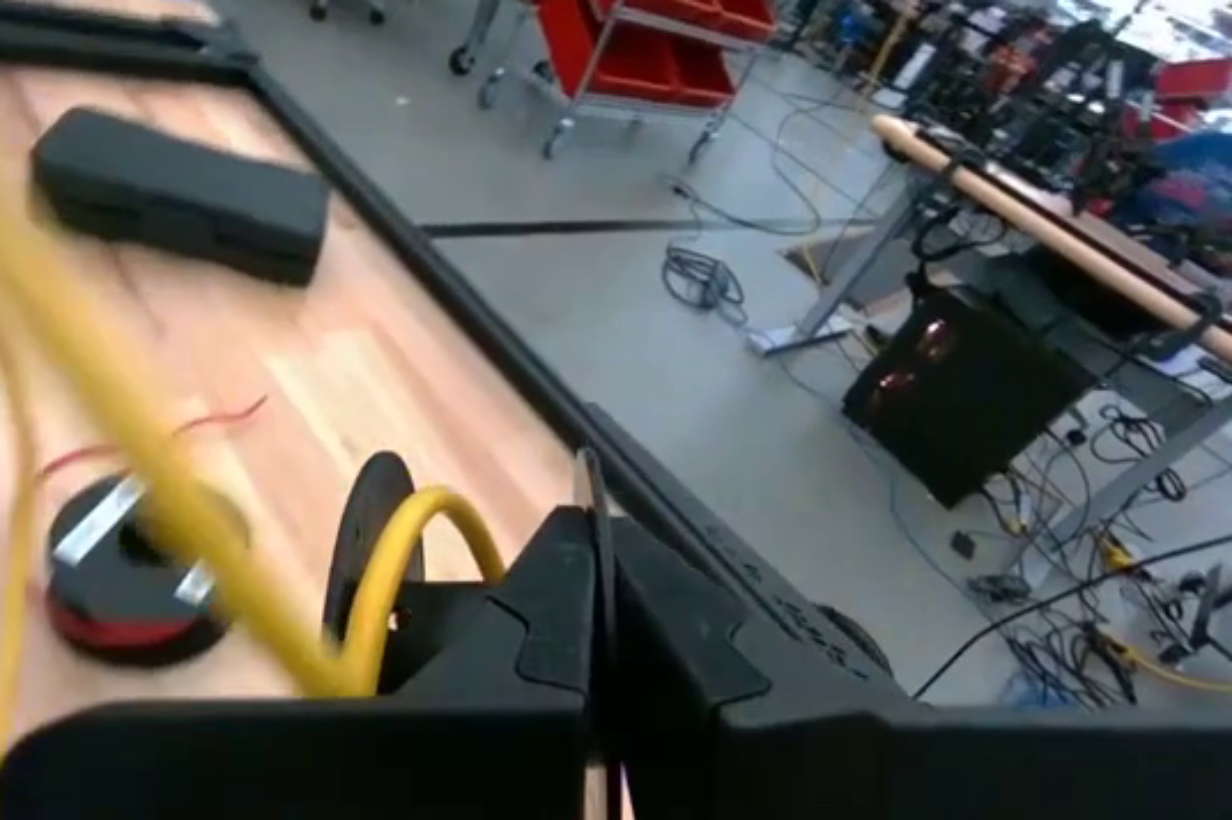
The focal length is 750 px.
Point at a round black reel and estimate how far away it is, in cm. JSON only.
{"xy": [132, 605], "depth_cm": 24.8}
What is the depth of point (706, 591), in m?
0.08
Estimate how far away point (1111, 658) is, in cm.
193.0
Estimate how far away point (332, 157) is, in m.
0.57
